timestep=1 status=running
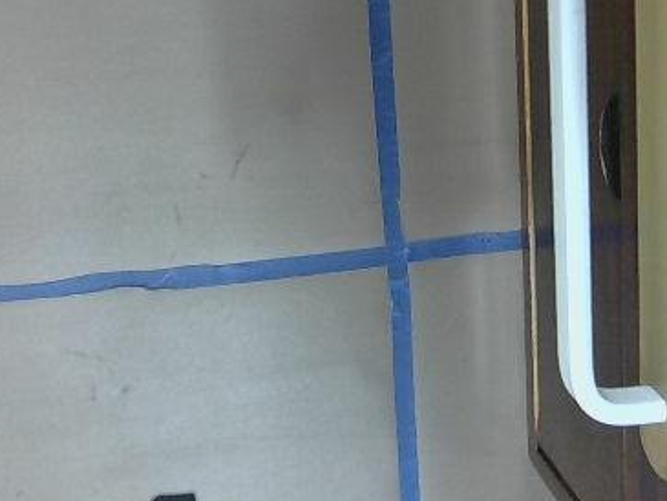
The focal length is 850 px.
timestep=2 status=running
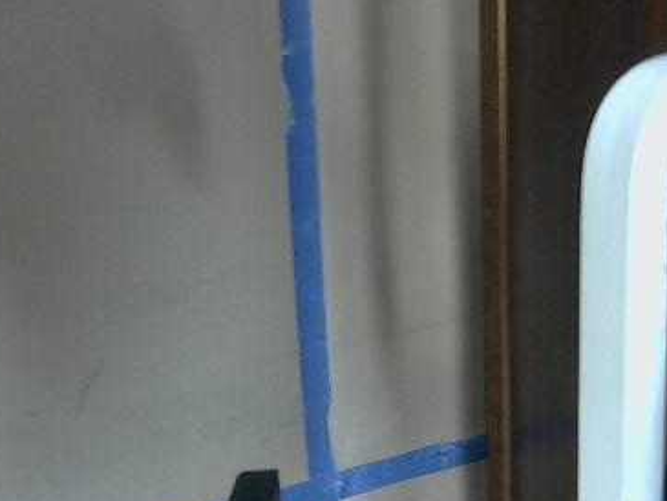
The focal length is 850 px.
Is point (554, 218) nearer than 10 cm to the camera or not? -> no
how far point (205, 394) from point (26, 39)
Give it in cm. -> 11.7
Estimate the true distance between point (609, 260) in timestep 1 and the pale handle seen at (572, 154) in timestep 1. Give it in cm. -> 5.5
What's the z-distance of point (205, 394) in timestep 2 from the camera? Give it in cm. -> 27.0
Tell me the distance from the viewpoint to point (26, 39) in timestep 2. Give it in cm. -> 23.1
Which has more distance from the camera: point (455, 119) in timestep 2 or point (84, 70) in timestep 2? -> point (455, 119) in timestep 2
